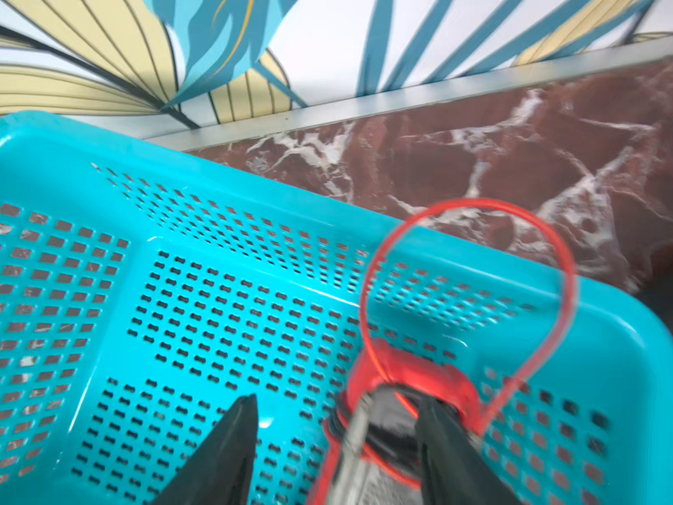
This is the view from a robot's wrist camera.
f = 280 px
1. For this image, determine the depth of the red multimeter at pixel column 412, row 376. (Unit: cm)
Its depth is about 15.2 centimetres.
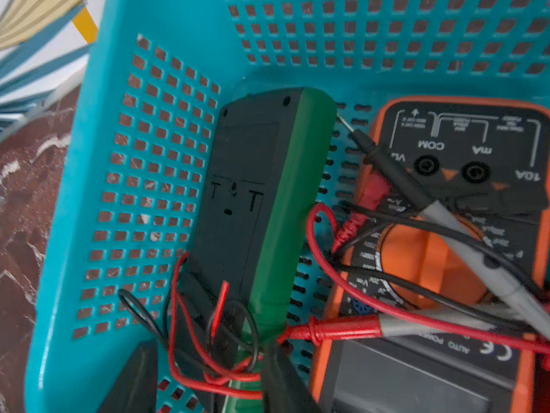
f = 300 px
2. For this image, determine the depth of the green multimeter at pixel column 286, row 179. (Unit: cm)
Its depth is about 15.5 centimetres.
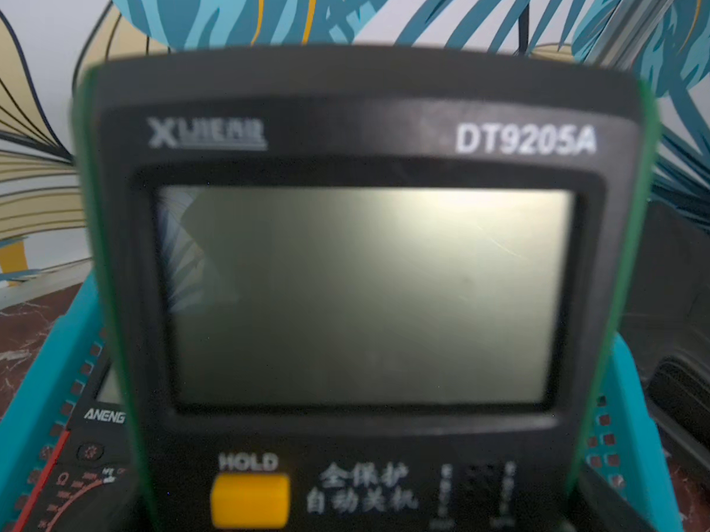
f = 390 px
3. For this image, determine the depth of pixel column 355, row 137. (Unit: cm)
Its depth is about 5.2 centimetres.
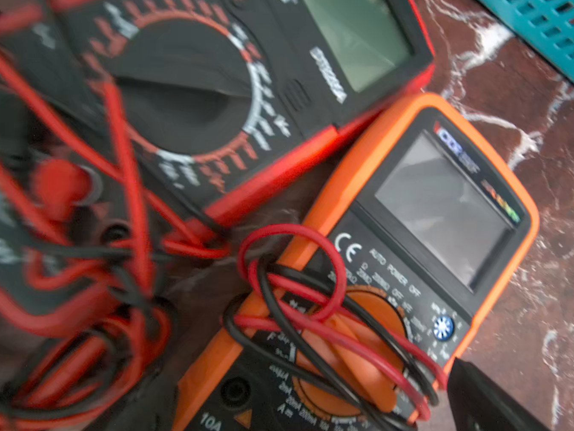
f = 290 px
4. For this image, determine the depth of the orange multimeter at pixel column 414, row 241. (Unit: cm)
Its depth is about 10.5 centimetres.
